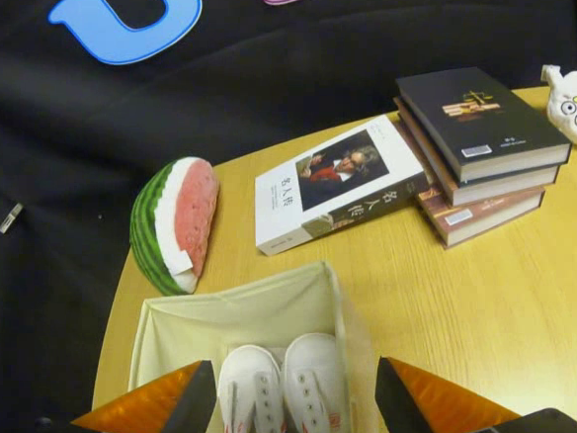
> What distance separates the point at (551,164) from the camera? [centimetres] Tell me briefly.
Somewhere near 30.6 centimetres.
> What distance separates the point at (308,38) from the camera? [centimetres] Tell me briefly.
Somewhere near 57.6 centimetres.
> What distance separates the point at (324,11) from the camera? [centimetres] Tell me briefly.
Somewhere near 52.7 centimetres.
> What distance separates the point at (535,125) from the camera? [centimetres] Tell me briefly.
Somewhere near 31.6 centimetres.
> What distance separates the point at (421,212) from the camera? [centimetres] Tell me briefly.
Somewhere near 43.9 centimetres.
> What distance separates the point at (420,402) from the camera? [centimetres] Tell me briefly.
Somewhere near 9.2 centimetres.
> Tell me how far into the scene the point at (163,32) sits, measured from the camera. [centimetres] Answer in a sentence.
That's 53.0 centimetres.
